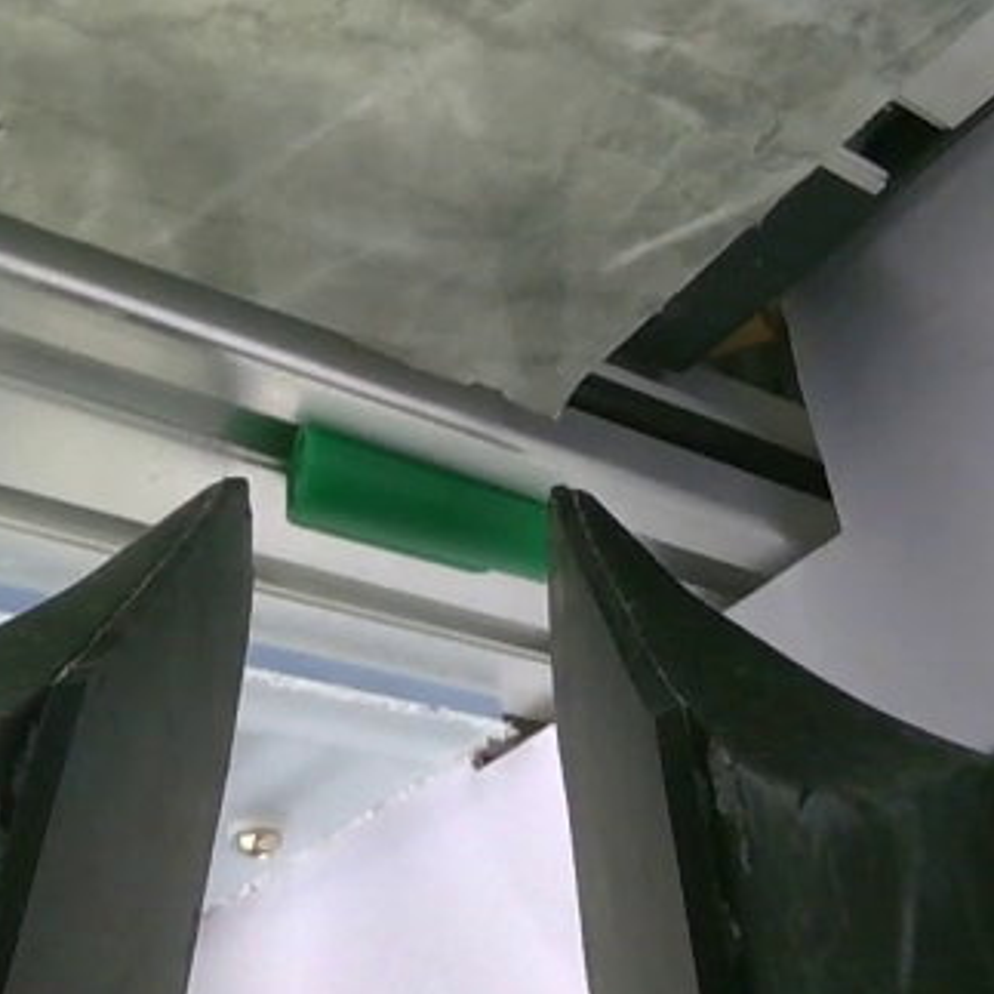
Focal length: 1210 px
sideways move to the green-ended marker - Left 0.4cm.
